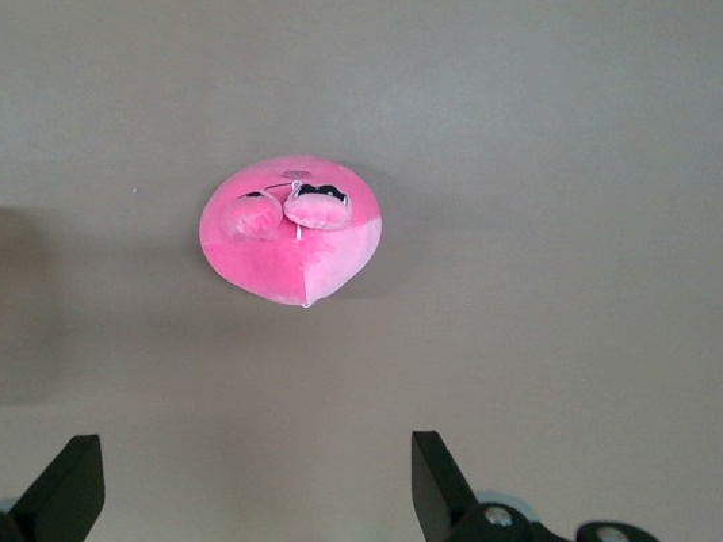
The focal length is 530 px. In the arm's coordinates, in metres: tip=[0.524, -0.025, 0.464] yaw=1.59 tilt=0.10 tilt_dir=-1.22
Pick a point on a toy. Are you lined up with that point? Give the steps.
Toy: pixel (293, 237)
Spot straight below the gripper: (309, 264)
Error right in the picture: about -0.013 m
Error up in the picture: about 0.026 m
Picture right, in the arm's axes = (cos(yaw), sin(yaw)) = (cos(1.59), sin(1.59)) = (-0.019, 1.000)
Picture up, in the arm's axes = (-sin(yaw), cos(yaw)) = (-1.000, -0.019)
Move = error right * picture right + error up * picture up = -0.013 * (-0.019, 1.000) + 0.026 * (-1.000, -0.019) = (-0.026, -0.013) m
Target = tip + move = (0.524, -0.025) + (-0.026, -0.013) = (0.498, -0.038) m
Distance to move = sqrt((-0.026)^2 + (-0.013)^2) = 0.029 m
Lined up (within 0.02 m)? 0.029 >= 0.02, so no
